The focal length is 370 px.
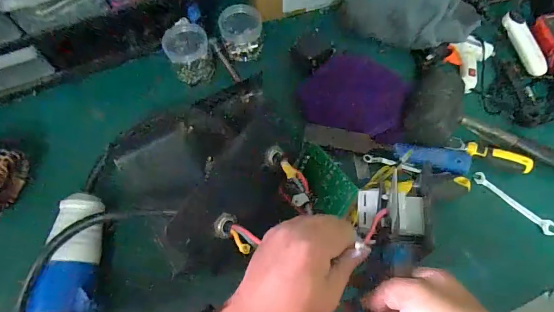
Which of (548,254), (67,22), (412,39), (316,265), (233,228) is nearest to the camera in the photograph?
(316,265)

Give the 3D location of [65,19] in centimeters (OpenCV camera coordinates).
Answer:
(-28.4, -18.3, 52.2)

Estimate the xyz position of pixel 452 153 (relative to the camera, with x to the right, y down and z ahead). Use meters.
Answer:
(0.242, -0.004, 0.494)

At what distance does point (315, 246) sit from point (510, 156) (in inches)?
14.82

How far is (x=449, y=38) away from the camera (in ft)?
1.827

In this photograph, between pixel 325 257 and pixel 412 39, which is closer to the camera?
pixel 325 257

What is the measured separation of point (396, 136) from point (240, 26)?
11.33 inches

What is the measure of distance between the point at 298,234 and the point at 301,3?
0.463 metres

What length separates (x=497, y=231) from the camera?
464 millimetres

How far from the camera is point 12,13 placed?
47.8cm

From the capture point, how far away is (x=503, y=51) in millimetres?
572

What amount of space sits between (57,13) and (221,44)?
215mm

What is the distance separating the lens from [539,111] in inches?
20.69

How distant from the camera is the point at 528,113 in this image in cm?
52.8

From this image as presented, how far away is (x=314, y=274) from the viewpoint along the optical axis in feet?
0.836

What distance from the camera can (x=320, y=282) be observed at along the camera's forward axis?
0.260m

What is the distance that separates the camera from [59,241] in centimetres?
41.5

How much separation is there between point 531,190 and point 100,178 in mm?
575

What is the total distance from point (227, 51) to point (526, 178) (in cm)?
47.0

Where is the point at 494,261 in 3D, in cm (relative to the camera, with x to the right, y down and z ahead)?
(27.8, 13.5, 45.0)

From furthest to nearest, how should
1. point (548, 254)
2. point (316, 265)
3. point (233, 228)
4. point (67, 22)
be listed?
point (67, 22), point (548, 254), point (233, 228), point (316, 265)

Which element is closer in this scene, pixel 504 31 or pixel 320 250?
pixel 320 250

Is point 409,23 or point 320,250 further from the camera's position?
point 409,23
